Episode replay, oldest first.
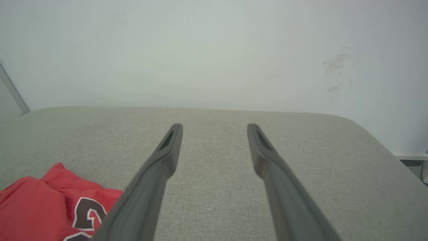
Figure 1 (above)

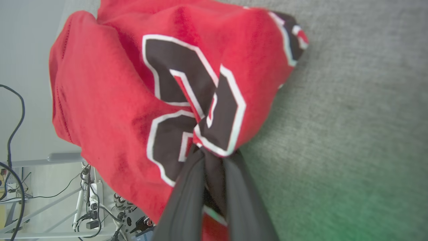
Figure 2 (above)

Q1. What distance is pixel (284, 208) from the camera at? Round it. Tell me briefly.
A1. From the lens, pixel (284, 208) is about 8 cm away.

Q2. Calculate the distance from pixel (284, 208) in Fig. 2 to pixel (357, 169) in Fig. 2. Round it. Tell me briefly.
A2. The real-world distance between pixel (284, 208) in Fig. 2 and pixel (357, 169) in Fig. 2 is approximately 4 cm.

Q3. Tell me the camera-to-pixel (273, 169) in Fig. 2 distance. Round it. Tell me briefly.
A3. The distance from the camera to pixel (273, 169) in Fig. 2 is 8 cm.

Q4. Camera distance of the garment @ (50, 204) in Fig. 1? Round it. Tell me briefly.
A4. The garment @ (50, 204) in Fig. 1 has a depth from the camera of 19 cm.

